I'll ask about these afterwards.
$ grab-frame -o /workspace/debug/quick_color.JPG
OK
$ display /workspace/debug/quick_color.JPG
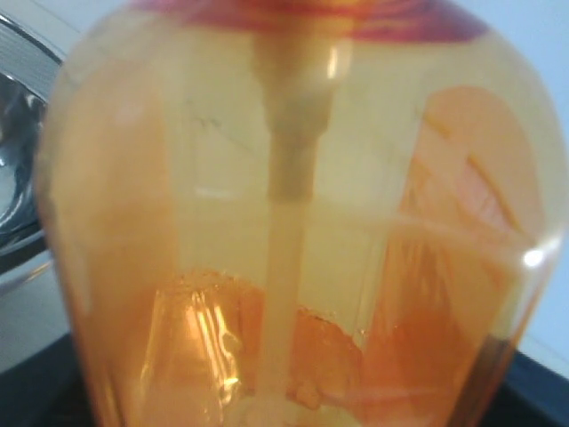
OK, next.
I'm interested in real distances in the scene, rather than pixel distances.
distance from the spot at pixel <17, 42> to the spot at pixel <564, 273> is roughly 51.4 centimeters
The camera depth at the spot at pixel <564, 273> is 45.6 centimeters.
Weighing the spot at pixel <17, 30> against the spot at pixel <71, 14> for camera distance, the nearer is the spot at pixel <17, 30>.
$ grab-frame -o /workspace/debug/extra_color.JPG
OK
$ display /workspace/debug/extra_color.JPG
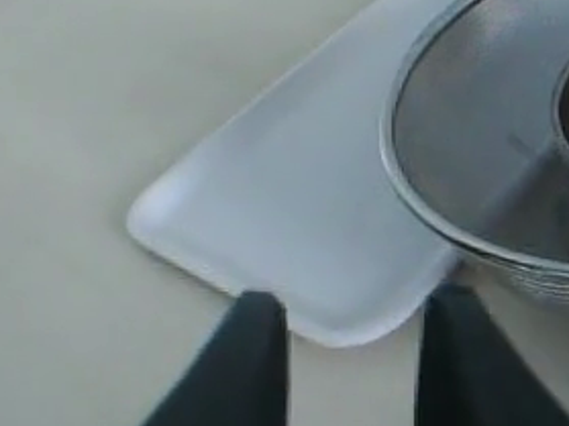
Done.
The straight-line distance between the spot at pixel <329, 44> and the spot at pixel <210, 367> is 51.9 centimeters.
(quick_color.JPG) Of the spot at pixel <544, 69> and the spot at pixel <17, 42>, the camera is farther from the spot at pixel <544, 69>.
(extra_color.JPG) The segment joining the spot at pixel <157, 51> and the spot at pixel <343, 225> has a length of 28.8 centimeters.
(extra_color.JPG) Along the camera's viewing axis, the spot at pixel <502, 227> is 41.6 centimeters out.
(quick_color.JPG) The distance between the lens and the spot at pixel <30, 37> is 25.1 centimeters.
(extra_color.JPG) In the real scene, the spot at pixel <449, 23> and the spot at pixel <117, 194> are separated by 23.2 centimeters, point to point.
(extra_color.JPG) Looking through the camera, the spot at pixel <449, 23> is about 42.5 centimeters away.
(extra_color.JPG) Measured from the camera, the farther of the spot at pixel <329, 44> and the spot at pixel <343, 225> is the spot at pixel <329, 44>.
